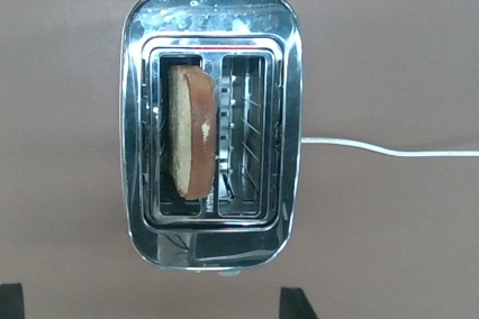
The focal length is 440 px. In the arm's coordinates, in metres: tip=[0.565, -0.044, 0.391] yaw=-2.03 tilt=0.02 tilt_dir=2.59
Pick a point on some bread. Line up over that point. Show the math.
Bread: at (193, 106)
Going straight down, the gripper lands at: (170, 170)
Error right in the image ≈ 0.020 m
Error up in the image ≈ 0.061 m
Image right, in the arm's axes = (cos(yaw), sin(yaw)) = (cos(-2.03), sin(-2.03)) = (-0.443, -0.896)
Image up, in the arm's axes = (-sin(yaw), cos(yaw)) = (0.896, -0.443)
Move = error right × image right + error up × image up = 0.020 × (-0.443, -0.896) + 0.061 × (0.896, -0.443) = (0.046, -0.045) m
Target = tip + move = (0.565, -0.044) + (0.046, -0.045) = (0.611, -0.089) m
Distance to move = √(0.046² + (-0.045)²) = 0.064 m
Lined up before moving (within 0.02 m)? 0.064 ≥ 0.02, so no
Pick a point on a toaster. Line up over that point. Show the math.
Toaster: at (233, 30)
Going straight down, the gripper lands at: (170, 170)
Error right in the image ≈ 0.054 m
Error up in the image ≈ 0.119 m
Image right, in the arm's axes = (cos(yaw), sin(yaw)) = (cos(-2.03), sin(-2.03)) = (-0.443, -0.896)
Image up, in the arm's axes = (-sin(yaw), cos(yaw)) = (0.896, -0.443)
Move = error right × image right + error up × image up = 0.054 × (-0.443, -0.896) + 0.119 × (0.896, -0.443) = (0.083, -0.101) m
Target = tip + move = (0.565, -0.044) + (0.083, -0.101) = (0.648, -0.145) m
Distance to move = √(0.083² + (-0.101)²) = 0.131 m
Lined up before moving (within 0.02 m)? 0.131 ≥ 0.02, so no
